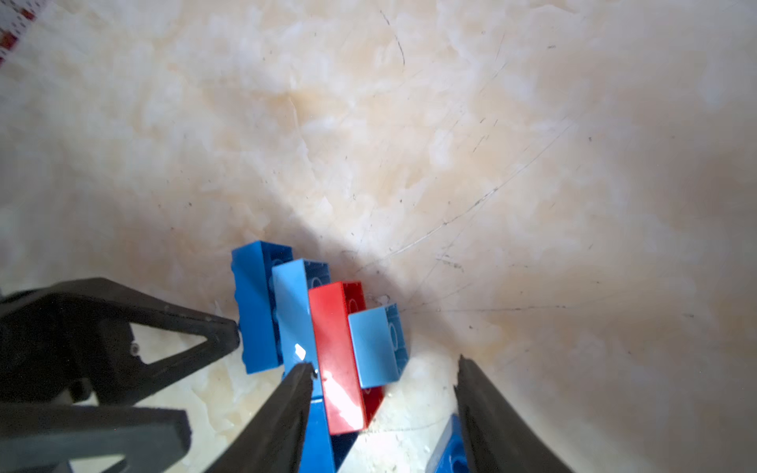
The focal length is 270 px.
To grab the small blue brick at (256, 258), should the operator jog the gripper to the right or left, as seen in the camera image? Answer: left
Sweeping a ruler's edge top-to-bottom across the picture, which object does it meet first, the light blue block at (379, 347) or the small blue brick at (256, 258)? Answer: the small blue brick
Relative to the small blue brick at (256, 258), is steering to the right a move away from or toward it? Answer: away from
